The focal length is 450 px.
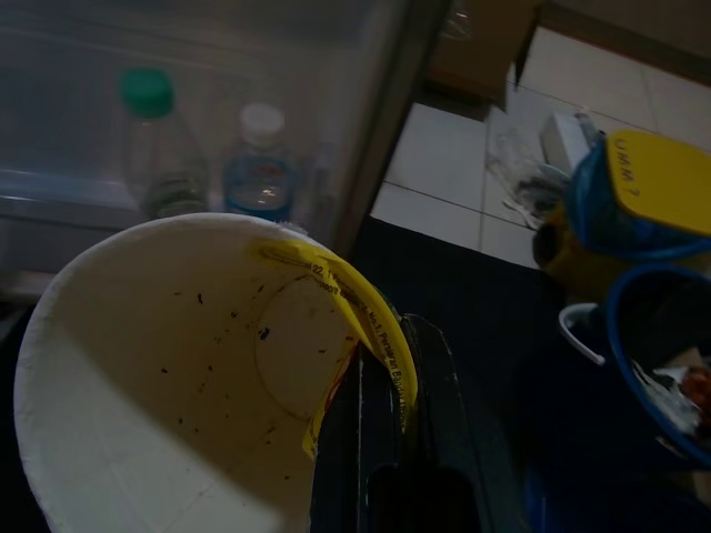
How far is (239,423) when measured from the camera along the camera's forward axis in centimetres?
14.7

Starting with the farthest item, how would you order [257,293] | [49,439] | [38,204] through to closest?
[38,204]
[257,293]
[49,439]

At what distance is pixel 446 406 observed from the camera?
2.76 inches

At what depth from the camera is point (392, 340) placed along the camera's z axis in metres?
0.074

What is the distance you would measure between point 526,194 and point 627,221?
0.336 metres

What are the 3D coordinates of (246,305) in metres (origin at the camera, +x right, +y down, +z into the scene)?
(-0.036, 0.014, 0.147)

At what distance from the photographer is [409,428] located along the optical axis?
0.229 feet

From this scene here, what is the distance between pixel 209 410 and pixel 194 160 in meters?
0.247

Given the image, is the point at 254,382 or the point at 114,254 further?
the point at 254,382

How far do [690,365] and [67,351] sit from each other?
85.5 centimetres

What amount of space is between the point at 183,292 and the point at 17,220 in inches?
18.07

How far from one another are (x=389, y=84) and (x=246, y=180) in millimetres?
129

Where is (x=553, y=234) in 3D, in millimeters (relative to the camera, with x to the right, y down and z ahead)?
(458, -65, 1033)

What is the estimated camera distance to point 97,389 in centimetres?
11.0

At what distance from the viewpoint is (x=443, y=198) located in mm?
1092

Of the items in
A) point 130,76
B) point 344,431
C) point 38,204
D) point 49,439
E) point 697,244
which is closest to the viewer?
point 344,431

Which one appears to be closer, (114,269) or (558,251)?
(114,269)

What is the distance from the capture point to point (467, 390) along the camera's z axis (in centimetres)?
7.4

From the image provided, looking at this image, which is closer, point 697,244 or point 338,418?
point 338,418

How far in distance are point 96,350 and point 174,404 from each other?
0.112ft

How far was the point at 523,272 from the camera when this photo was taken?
1009mm

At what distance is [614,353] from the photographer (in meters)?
0.599

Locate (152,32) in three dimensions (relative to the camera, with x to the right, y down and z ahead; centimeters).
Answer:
(-14.4, -16.5, 31.9)
